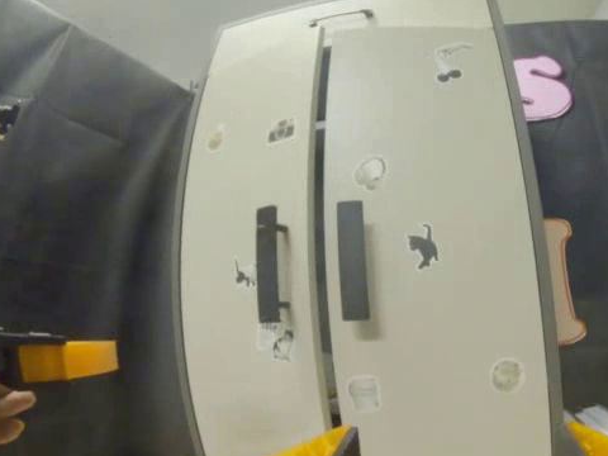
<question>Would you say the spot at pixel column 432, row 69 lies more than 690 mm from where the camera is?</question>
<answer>no</answer>
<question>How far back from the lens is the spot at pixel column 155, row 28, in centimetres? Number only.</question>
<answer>199.9</answer>
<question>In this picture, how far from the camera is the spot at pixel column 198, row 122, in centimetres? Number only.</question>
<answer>66.1</answer>
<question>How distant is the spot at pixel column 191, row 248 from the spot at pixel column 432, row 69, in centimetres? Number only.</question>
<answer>45.3</answer>
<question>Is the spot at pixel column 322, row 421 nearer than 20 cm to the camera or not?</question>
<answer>no</answer>
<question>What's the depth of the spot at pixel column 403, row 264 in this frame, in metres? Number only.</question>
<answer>0.463</answer>
